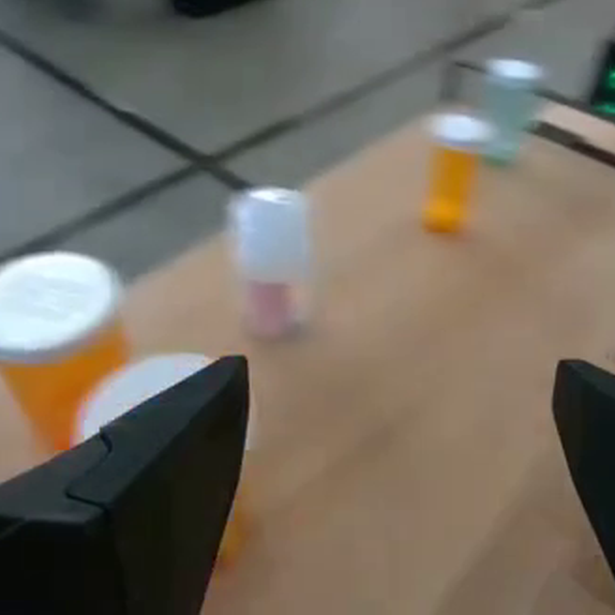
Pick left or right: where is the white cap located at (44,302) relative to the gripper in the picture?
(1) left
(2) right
(1) left
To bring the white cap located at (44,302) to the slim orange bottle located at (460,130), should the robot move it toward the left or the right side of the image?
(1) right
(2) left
(1) right
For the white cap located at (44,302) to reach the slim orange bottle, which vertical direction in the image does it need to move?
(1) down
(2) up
(2) up
